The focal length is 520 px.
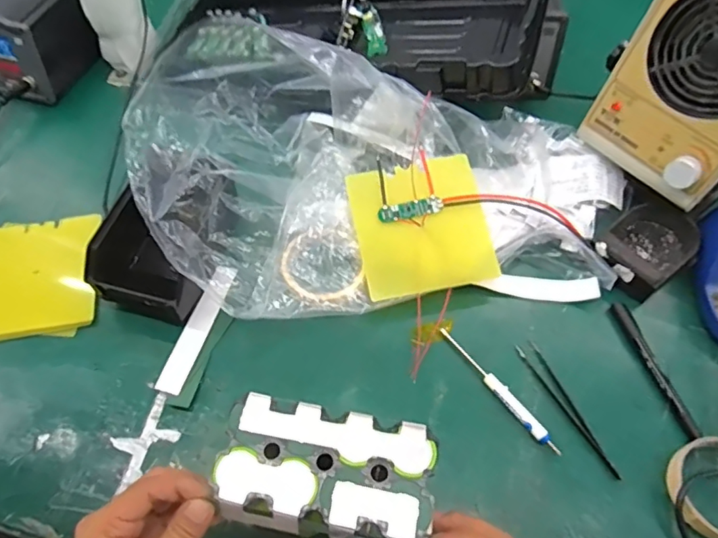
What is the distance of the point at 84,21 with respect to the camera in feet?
2.250

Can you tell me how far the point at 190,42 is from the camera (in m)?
0.723

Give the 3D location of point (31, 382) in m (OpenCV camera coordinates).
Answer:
(-0.320, 0.112, 0.485)

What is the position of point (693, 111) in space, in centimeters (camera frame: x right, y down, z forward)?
(30.7, -14.4, 50.9)

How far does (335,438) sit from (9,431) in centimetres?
33.4

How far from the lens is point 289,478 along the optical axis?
31.9cm

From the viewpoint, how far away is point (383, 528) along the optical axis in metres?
0.305

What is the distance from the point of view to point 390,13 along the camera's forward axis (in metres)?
0.685

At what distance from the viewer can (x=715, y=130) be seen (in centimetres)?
49.8

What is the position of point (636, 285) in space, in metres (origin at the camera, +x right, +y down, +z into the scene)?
(0.273, 0.017, 0.538)

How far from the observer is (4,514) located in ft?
1.380

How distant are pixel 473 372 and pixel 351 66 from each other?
1.021ft

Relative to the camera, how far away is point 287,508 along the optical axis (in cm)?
31.1

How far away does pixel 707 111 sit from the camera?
1.642 ft

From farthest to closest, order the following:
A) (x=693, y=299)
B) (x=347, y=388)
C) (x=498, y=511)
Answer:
(x=693, y=299) > (x=347, y=388) > (x=498, y=511)

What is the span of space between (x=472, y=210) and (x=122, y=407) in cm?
39.4

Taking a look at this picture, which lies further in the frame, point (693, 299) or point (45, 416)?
point (693, 299)

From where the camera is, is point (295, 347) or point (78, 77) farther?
point (78, 77)

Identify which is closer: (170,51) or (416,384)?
(416,384)

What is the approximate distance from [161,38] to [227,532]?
65.1 cm

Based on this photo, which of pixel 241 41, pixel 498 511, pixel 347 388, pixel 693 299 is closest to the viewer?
pixel 498 511

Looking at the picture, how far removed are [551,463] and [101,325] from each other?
450 mm
